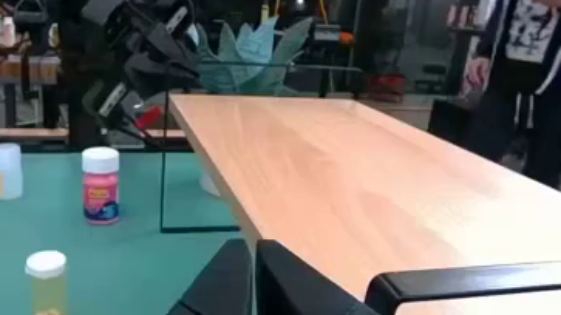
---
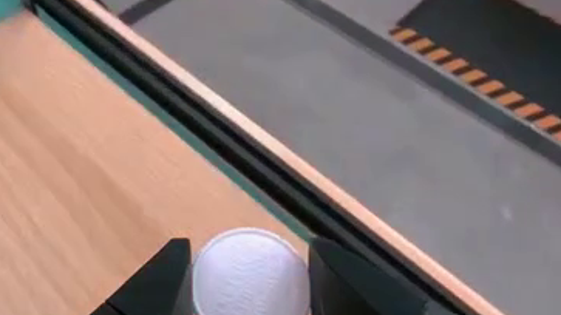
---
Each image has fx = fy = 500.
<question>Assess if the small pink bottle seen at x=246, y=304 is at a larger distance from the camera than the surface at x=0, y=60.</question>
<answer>No.</answer>
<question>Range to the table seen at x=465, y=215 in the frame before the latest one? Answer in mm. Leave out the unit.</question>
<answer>261</answer>
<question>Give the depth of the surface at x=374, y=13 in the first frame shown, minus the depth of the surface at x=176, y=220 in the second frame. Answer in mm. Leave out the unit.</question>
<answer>4694</answer>
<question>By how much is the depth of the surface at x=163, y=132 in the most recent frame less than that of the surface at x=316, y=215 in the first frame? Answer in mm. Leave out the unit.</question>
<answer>43</answer>
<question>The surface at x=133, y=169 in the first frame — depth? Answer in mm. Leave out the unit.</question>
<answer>681</answer>
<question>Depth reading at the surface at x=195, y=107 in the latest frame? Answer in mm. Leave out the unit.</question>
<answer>377</answer>
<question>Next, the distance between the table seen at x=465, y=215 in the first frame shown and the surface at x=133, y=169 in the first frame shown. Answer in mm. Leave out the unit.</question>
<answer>514</answer>
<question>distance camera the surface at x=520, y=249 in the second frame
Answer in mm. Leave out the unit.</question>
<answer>1308</answer>
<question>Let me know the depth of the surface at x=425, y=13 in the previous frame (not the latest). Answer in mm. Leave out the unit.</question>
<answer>4907</answer>
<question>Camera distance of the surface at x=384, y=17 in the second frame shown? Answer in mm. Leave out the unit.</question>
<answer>1744</answer>
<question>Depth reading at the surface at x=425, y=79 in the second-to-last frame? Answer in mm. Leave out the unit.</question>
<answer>5027</answer>
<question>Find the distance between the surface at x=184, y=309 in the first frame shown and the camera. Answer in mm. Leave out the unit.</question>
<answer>71</answer>
